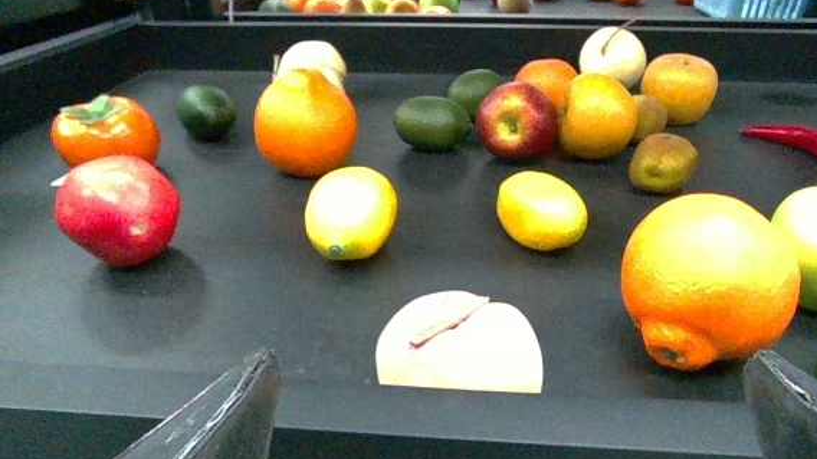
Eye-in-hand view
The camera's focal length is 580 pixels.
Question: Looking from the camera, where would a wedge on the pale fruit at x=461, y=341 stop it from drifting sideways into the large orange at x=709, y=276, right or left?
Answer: right

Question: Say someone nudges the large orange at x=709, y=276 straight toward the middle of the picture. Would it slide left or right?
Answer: left

